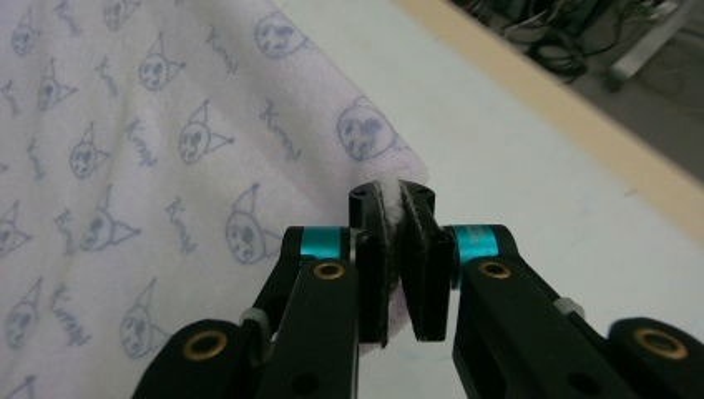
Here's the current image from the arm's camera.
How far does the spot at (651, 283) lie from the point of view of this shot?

22.0 cm

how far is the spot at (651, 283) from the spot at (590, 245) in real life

3.9 cm

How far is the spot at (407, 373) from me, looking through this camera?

18.8 cm

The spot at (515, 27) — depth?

137.0 cm

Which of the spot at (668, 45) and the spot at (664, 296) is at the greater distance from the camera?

the spot at (668, 45)

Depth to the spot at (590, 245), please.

23.1 cm

